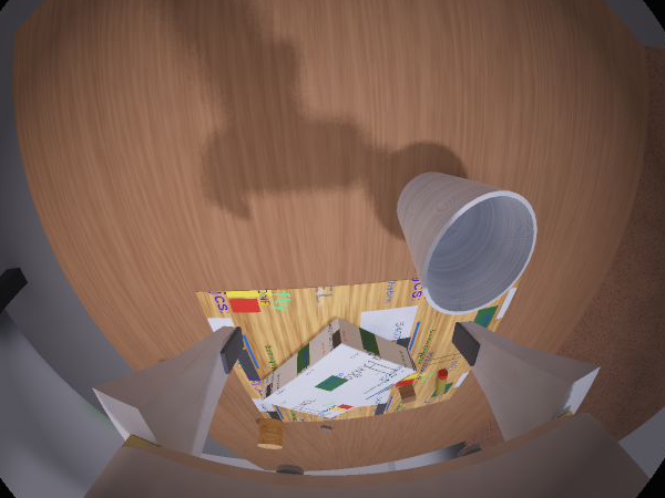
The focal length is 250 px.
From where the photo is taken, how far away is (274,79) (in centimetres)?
14.7

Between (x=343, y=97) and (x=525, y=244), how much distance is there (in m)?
0.168

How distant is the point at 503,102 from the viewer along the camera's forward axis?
0.530 feet

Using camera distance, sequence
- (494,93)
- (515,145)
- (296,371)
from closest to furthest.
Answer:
(494,93), (515,145), (296,371)

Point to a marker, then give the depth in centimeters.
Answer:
(441,382), 36.5 centimeters

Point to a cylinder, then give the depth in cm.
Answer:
(270,434), 39.4 cm

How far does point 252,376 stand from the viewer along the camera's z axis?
329 mm

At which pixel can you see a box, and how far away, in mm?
(338, 371), 265 mm

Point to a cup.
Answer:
[470, 244]

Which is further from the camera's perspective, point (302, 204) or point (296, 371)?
point (296, 371)

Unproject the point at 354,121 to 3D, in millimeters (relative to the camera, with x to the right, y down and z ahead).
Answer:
(17, -96, 169)

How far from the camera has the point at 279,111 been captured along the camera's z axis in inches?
6.32

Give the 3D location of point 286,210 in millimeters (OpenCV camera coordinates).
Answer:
(-38, -32, 202)

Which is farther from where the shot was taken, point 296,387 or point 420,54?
point 296,387

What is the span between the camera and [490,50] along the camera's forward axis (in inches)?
5.36

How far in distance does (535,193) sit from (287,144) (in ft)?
0.875

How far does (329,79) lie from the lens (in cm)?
15.1

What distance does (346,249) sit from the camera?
8.93 inches

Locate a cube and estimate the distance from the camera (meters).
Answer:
[407, 393], 0.368 meters

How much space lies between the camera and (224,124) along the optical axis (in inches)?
6.31

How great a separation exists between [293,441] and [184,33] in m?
0.800

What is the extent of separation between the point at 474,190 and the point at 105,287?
1.305 feet
